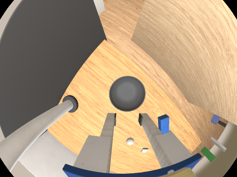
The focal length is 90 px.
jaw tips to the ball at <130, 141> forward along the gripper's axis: 21.4 centimeters
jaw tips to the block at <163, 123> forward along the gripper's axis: 21.3 centimeters
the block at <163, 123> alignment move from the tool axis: Right: 21.4 centimeters; down: 15.7 centimeters
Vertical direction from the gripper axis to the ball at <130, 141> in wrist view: Down
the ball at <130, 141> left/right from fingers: Right: 4.4 centimeters
